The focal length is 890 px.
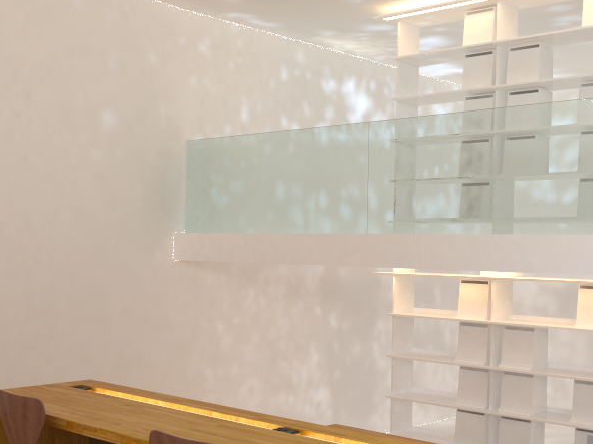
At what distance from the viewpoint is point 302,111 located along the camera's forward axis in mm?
8459

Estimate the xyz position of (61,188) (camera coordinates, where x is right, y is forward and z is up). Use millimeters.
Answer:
(-1708, 6384, 246)

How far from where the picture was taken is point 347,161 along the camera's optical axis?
6238 mm

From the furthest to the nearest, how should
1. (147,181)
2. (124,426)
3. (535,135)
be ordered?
(147,181) → (535,135) → (124,426)

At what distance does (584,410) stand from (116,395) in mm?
3449

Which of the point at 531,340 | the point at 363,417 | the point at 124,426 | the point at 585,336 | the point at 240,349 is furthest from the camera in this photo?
the point at 585,336

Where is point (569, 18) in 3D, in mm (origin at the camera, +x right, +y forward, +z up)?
(2245, 7634, 1681)

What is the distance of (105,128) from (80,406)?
123 inches

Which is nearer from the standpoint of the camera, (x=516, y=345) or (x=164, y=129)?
(x=516, y=345)

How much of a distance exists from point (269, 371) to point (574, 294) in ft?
14.1

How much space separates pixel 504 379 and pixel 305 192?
2027 millimetres

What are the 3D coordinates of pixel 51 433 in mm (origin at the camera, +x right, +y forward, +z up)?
(-1294, 4606, -1120)

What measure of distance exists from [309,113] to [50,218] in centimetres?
309

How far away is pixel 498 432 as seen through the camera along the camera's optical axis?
678cm

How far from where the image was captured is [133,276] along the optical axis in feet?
22.6

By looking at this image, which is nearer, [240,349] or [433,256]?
[433,256]

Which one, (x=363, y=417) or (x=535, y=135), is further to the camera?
(x=363, y=417)

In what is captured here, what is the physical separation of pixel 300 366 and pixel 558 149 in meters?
3.91

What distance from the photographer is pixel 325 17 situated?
7.59 meters

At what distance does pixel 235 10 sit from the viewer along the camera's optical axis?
24.1 feet

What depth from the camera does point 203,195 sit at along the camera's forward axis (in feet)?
23.5

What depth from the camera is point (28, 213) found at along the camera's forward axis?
6.17 m

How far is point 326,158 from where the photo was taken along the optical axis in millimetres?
6360
